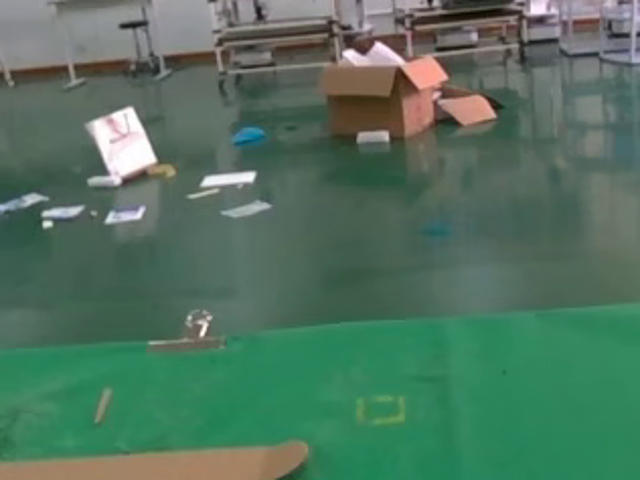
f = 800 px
**Question:** Which is closer to the camera if you compare pixel (x=481, y=27) and pixel (x=412, y=385)?
**Answer:** Pixel (x=412, y=385) is closest.

**Question:** How far off is pixel (x=248, y=86) from whoever took this picture?
**Answer:** Around 20.6ft.

**Question:** Pixel (x=412, y=385) to pixel (x=248, y=86), how far?
**Answer:** Somewhere around 19.0ft.

**Question:** From pixel (x=195, y=13), how far is pixel (x=357, y=112)?
**Answer:** Straight line: 9.1ft.

**Question:** What's the camera depth reading for pixel (x=203, y=191)?
**Answer:** 13.2ft, roughly.

**Question:** Measure pixel (x=481, y=27) to pixel (x=219, y=173), straight line.
**Answer:** They're about 10.0ft apart.

